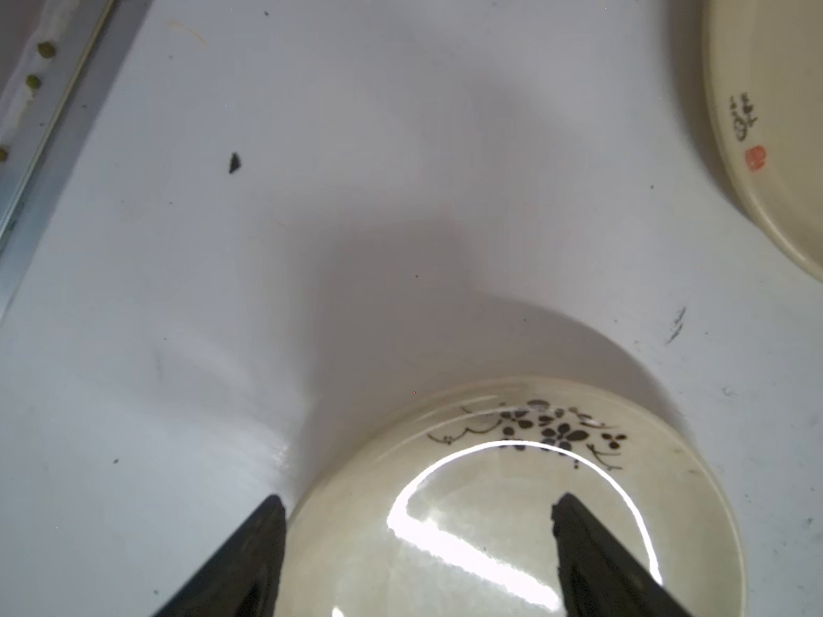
the dish at pixel (422, 546) vert. offset from the gripper axis, wrist cam (cm)	down: 3.5
